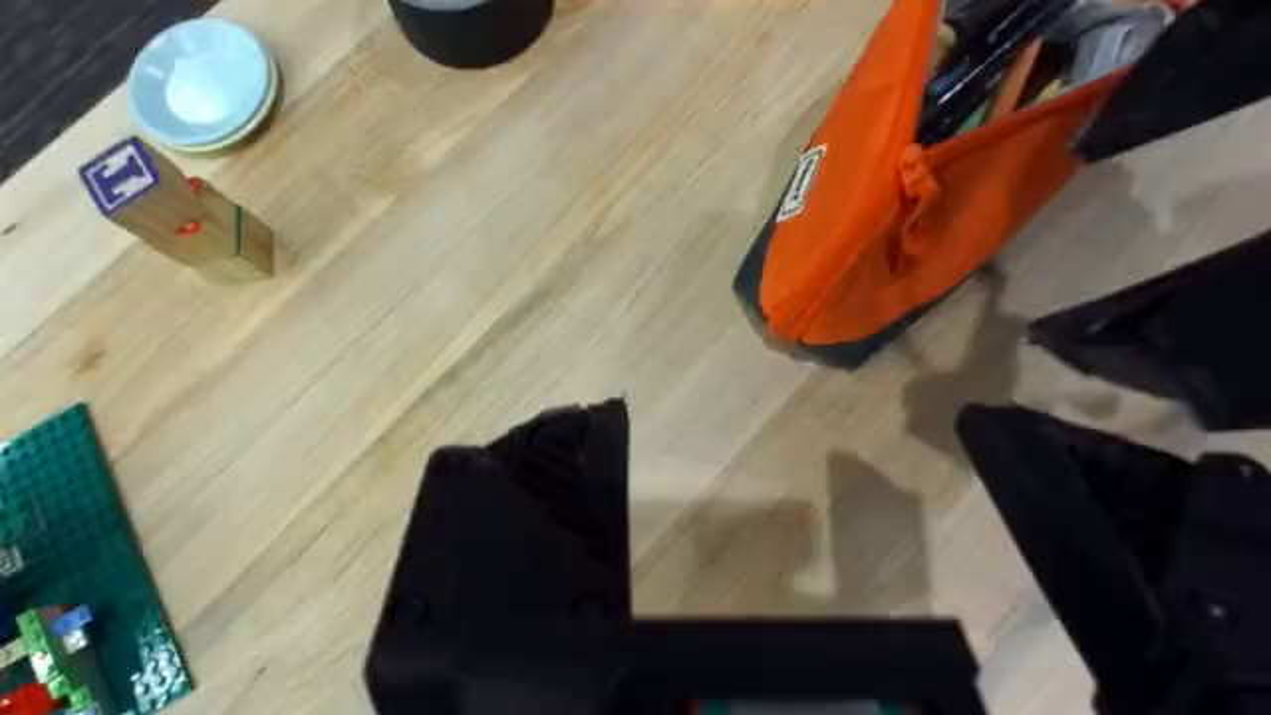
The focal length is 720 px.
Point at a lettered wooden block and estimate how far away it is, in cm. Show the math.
Position in the image: (171, 205)
Edges: (157, 251), (203, 179)
Apparent span = sqrt((203 - 157)^2 + (251 - 179)^2) = 85 px
Physical span: about 3.9 cm
Distance from the camera = focal length * physical span / apparent span = 720 * 3.9 / 85 = 33.0 cm
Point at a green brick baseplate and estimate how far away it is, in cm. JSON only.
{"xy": [80, 547], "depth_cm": 35.7}
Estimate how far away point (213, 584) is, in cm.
35.4
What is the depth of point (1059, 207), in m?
0.38
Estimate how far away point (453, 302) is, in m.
0.38
